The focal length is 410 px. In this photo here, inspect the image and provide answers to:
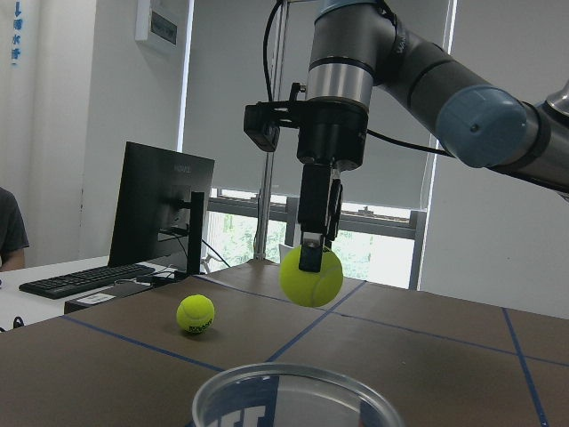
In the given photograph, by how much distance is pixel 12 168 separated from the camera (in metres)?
2.281

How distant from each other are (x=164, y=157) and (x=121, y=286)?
0.373 meters

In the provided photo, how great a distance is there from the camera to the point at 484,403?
23.70 inches

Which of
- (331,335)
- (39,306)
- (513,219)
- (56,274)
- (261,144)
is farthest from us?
(513,219)

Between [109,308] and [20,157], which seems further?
[20,157]

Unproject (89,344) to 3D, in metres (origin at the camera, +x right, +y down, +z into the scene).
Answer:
(-0.310, 0.206, 0.655)

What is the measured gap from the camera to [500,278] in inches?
86.31

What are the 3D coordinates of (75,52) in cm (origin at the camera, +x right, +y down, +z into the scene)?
(-113.6, -88.0, 223.1)

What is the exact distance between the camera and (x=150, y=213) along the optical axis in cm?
113.8

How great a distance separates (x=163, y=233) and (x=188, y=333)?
1.743 feet

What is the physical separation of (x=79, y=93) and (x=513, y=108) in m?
2.343

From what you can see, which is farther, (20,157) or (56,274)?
(20,157)

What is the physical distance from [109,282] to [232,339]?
757 mm

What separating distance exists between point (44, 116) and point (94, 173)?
442 millimetres

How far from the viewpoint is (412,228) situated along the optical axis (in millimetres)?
2647

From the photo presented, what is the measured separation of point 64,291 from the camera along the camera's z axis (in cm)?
117.5

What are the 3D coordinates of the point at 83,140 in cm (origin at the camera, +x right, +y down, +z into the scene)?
(-108.9, -40.5, 222.8)

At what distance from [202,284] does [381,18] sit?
0.813 m

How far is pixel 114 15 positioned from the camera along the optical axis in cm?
230.8

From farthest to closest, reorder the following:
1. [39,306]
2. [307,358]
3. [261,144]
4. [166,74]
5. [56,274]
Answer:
[166,74], [56,274], [39,306], [307,358], [261,144]

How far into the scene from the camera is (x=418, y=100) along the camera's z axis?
0.445 m

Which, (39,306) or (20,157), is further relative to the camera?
(20,157)

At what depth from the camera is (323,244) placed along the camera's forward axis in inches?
15.16
